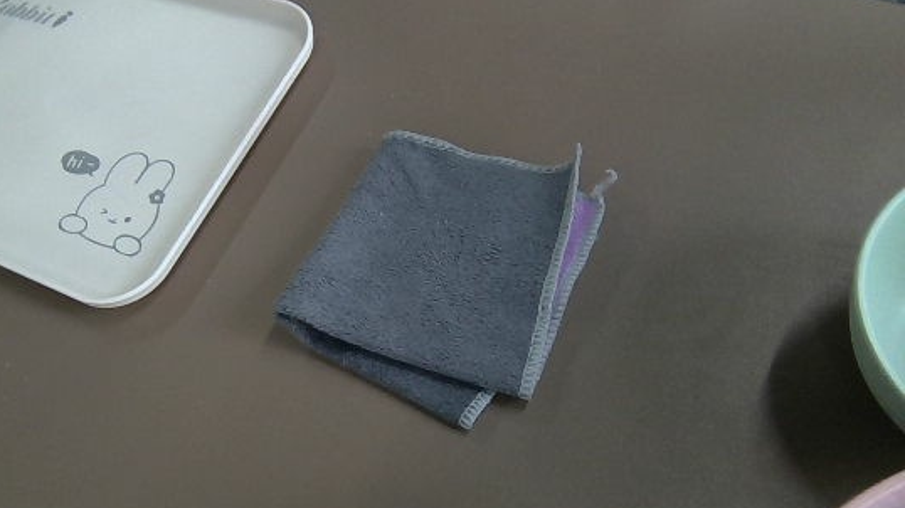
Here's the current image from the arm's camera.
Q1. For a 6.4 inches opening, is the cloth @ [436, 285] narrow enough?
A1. Yes.

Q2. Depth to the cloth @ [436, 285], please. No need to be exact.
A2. 0.37 meters.

